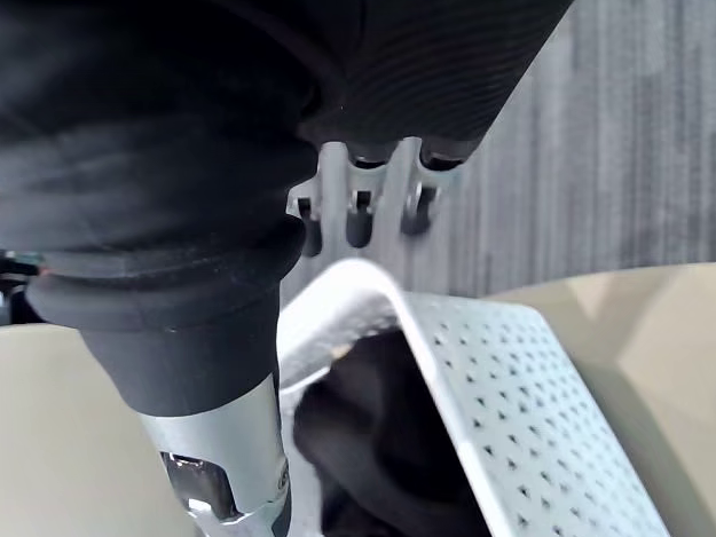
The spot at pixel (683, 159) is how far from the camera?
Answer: 449 millimeters.
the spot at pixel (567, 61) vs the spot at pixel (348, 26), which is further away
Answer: The spot at pixel (567, 61).
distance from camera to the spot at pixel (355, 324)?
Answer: 208 millimeters.
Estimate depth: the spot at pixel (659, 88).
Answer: 470 millimeters.
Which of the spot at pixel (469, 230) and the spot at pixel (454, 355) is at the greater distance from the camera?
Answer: The spot at pixel (469, 230).
